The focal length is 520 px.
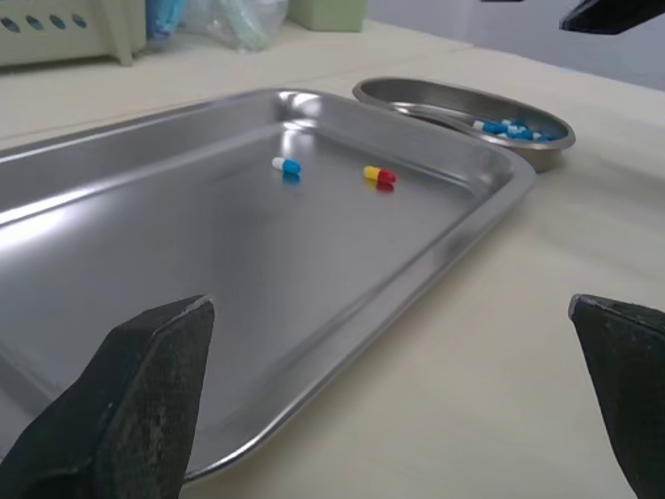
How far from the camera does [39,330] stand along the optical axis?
18.7cm

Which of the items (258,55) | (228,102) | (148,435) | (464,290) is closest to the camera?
(148,435)

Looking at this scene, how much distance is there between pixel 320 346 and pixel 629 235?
222 mm

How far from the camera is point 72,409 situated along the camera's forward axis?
2.42 inches

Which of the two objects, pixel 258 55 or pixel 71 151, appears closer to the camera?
pixel 71 151

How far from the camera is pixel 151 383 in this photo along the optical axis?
7.0 cm

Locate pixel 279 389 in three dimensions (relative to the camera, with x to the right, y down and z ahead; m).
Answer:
(-0.015, 0.039, 0.144)

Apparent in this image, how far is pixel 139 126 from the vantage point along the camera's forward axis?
1.024 ft

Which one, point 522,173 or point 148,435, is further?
point 522,173

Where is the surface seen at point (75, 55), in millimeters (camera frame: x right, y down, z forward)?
(-231, -175, 475)

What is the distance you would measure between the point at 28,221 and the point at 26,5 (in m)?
0.279

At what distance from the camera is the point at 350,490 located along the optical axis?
143 millimetres

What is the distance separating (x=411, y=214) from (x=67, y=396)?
24.2 cm

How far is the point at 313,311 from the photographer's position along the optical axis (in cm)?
20.9

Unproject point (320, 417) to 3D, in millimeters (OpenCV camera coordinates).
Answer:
(-4, 53, 163)

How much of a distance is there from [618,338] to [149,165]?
0.939 ft

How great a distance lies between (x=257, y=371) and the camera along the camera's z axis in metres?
0.177

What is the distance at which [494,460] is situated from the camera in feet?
0.505

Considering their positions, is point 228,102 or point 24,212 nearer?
point 24,212

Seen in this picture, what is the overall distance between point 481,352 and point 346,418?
0.206 ft

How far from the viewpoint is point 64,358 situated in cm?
17.7

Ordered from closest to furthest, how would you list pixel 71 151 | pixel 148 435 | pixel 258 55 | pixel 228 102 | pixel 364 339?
pixel 148 435, pixel 364 339, pixel 71 151, pixel 228 102, pixel 258 55

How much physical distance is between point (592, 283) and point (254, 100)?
258mm
